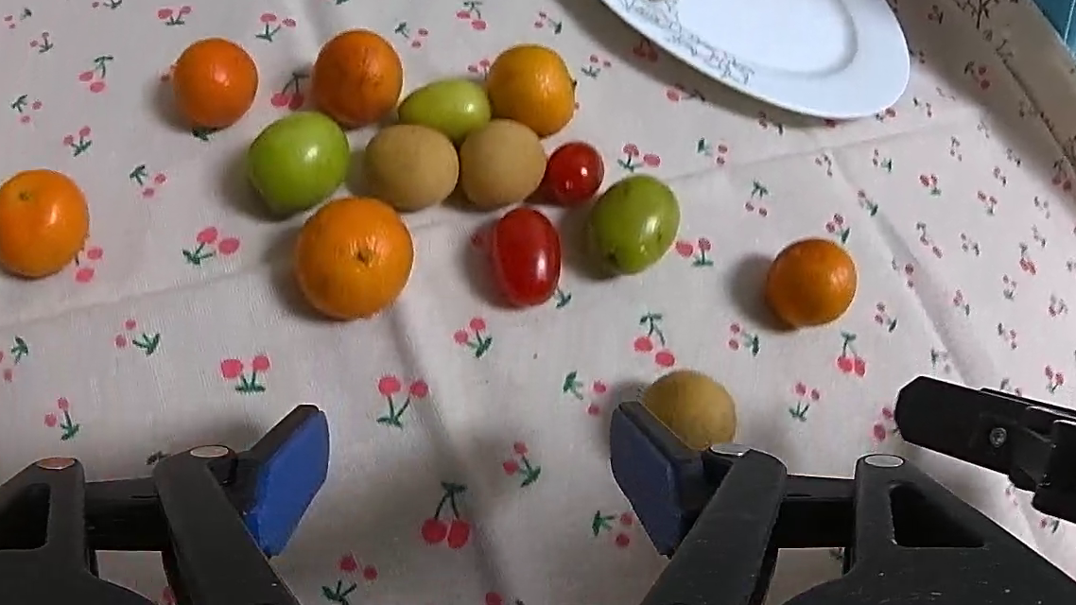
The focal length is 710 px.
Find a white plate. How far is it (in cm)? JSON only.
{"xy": [813, 45], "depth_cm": 31.5}
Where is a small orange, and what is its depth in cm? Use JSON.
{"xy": [215, 79], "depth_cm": 21.4}
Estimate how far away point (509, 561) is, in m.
0.17
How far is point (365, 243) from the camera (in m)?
0.19
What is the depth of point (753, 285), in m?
0.23
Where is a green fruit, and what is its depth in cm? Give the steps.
Location: (635, 220)
Edge pixels: (603, 192), (665, 253)
Size in the image = sqrt((665 - 603)^2 + (253 - 192)^2) = 87 px
Actual size ≈ 2.7 cm
Depth = focal length * actual size / size in the image = 710 * 2.7 / 87 = 22.0 cm
